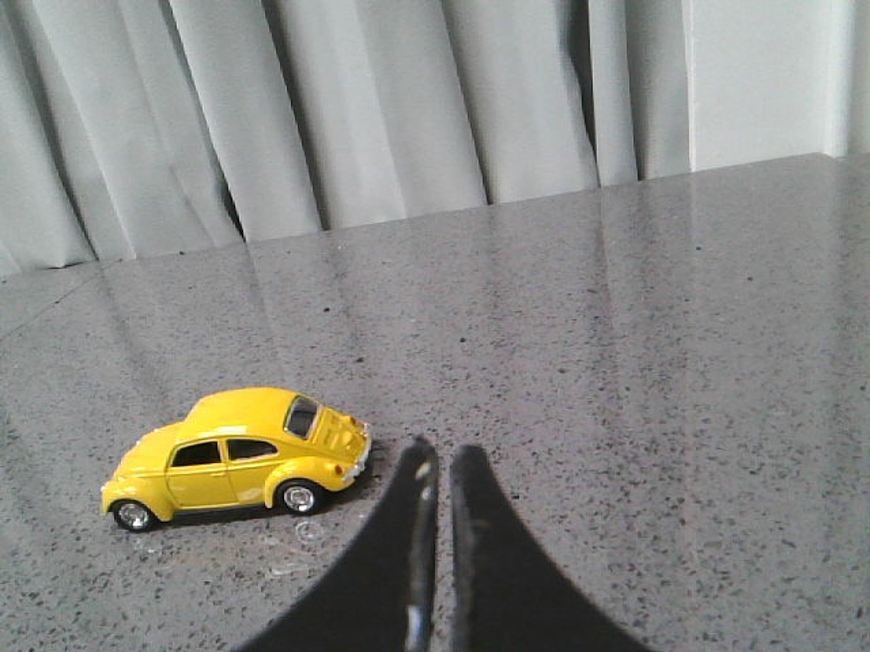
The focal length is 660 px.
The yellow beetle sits 15.7 cm from the gripper's fingertips.
